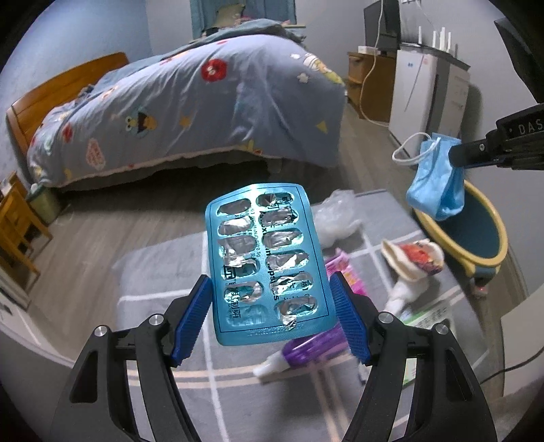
Depth-wise, which is further back, point [278, 121] or point [320, 329]?
point [278, 121]
Point [338, 313] — depth? Give it in cm. Number only.
9.8
I'm wondering how far point [320, 329] is from point [278, 121]. Give it in cm. Number only.
49.7
